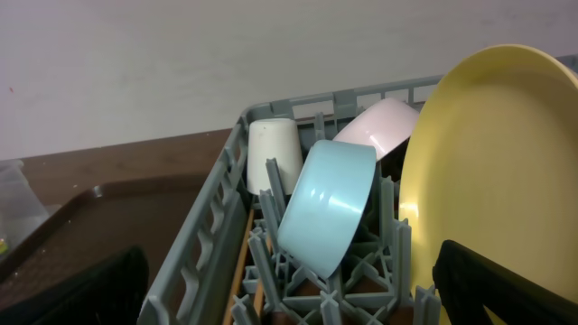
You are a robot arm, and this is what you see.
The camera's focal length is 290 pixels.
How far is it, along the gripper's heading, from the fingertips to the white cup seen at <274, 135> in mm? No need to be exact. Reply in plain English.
I'd say 240 millimetres.
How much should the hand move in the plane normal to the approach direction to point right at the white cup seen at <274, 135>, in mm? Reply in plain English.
To center the white cup seen at <274, 135> on the tool axis, the gripper moves 15 millimetres to the left and 40 millimetres down.
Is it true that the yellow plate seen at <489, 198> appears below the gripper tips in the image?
No.
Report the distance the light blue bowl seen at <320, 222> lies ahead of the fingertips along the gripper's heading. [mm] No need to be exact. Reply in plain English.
Looks like 98 millimetres.
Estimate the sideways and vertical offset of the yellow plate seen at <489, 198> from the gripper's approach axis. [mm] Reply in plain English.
The in-plane displacement from the gripper axis to the yellow plate seen at <489, 198> amounts to 133 millimetres to the right and 30 millimetres down.
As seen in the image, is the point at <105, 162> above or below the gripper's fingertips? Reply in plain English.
In the image, the point at <105, 162> is above the gripper's fingertips.
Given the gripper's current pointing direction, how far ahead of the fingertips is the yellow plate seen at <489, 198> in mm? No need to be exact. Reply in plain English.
Still 93 millimetres.
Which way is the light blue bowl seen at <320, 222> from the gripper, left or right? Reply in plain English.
Right, that's it.
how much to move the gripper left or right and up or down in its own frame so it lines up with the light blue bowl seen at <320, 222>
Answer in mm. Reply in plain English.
Shift 23 millimetres to the right and 53 millimetres down.
